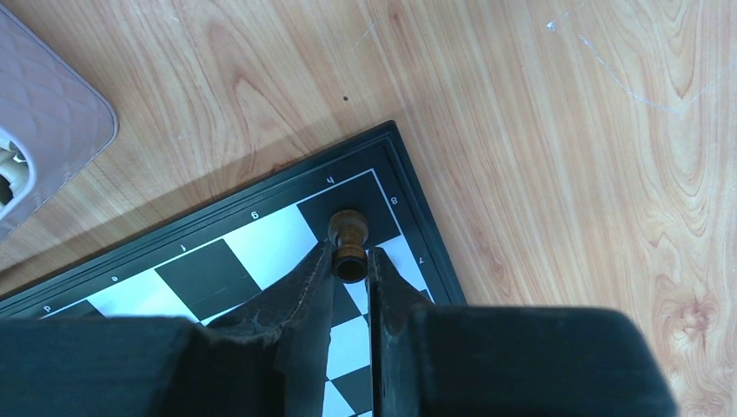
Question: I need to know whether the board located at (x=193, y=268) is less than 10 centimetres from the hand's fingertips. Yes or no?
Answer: Yes.

